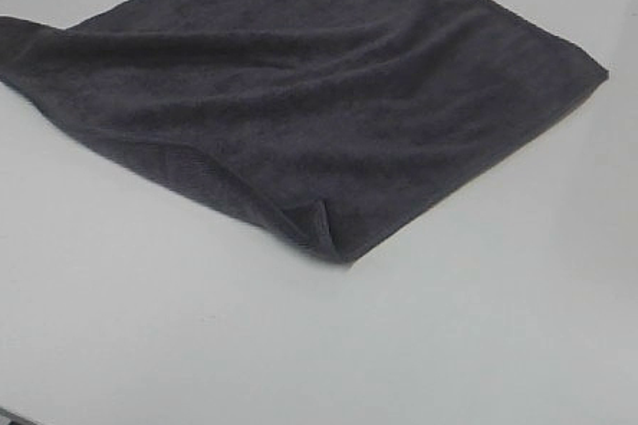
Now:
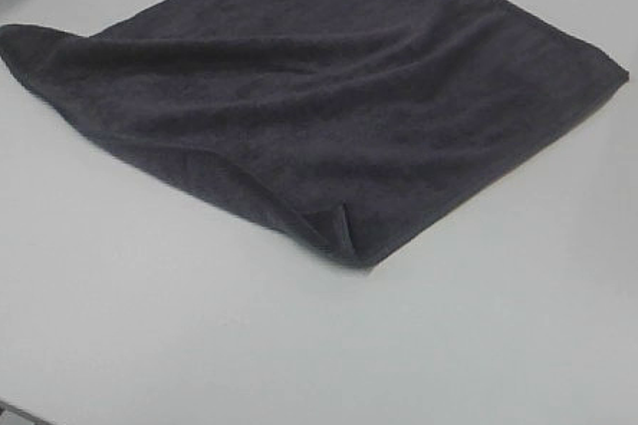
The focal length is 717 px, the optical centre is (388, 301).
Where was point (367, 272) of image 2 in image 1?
[347, 267]
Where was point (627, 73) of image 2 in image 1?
[606, 72]
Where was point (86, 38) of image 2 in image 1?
[63, 30]
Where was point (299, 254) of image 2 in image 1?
[279, 251]
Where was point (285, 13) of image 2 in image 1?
[265, 7]
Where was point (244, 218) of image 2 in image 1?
[224, 214]
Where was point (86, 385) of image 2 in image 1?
[64, 382]
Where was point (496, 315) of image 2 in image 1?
[476, 311]
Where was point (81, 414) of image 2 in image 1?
[58, 411]
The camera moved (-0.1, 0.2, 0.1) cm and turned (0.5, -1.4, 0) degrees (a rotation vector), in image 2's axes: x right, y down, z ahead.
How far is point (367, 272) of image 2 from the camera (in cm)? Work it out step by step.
In image 1: (347, 267)
Lens distortion: small
Without the rotation = (347, 267) rotated by (-0.5, 1.4, 0) degrees = (365, 273)
Parallax in x = 365 - 367 = -2 px, too small to triangulate
Depth ≈ 42.7 cm
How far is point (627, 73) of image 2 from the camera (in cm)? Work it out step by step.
In image 1: (606, 72)
Lens distortion: small
Without the rotation = (606, 72) rotated by (-0.5, 1.4, 0) degrees = (625, 77)
Parallax in y = 77 - 73 = 4 px, too small to triangulate
Depth ≈ 52.9 cm
